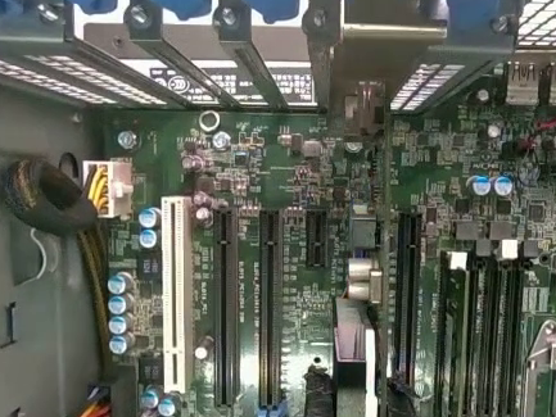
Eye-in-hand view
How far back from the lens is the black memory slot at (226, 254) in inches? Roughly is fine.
9 inches

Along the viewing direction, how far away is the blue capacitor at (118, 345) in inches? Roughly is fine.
9 inches

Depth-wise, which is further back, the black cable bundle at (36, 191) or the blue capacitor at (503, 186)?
The blue capacitor

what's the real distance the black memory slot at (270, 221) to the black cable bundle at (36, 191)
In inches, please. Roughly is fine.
3 inches

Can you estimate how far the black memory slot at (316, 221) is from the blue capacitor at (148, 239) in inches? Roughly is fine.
3 inches

